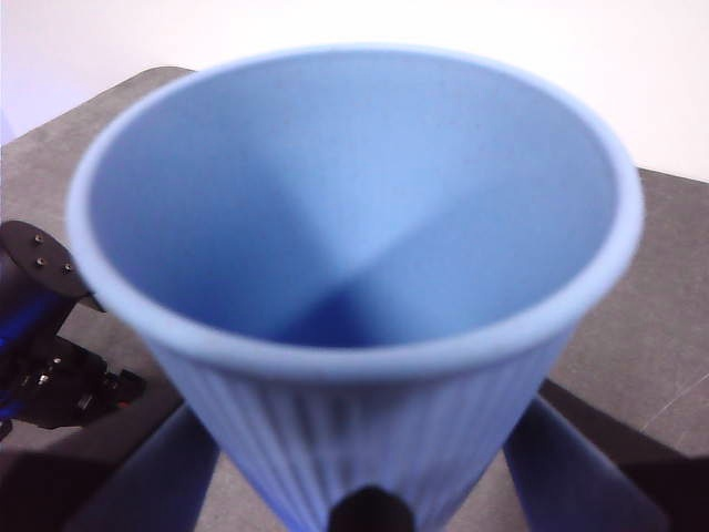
Depth to the spot at column 94, row 172, please. I need it in centimeters.
approx. 7.5 cm
Depth to the spot at column 112, row 141, please. I need it in centimeters.
approx. 8.0 cm
Depth to the spot at column 285, row 252, please. I need it in centimeters.
approx. 12.4 cm
Depth to the spot at column 608, row 98, please. I need it in centimeters.
approx. 66.9 cm
Depth to the spot at column 37, row 417, please. I need it in centimeters.
approx. 36.9 cm
